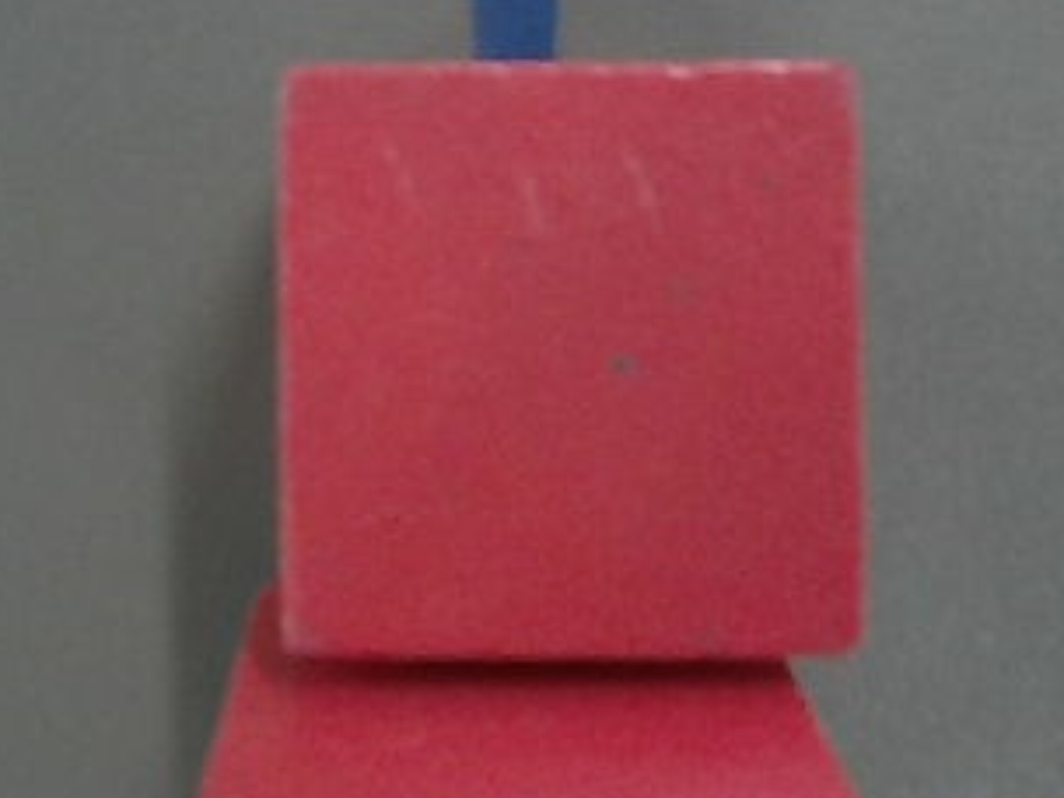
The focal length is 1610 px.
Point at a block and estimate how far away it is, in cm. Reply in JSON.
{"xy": [568, 285], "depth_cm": 13.5}
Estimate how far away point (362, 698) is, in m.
0.138
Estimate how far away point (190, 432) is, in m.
0.189
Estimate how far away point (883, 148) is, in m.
0.186
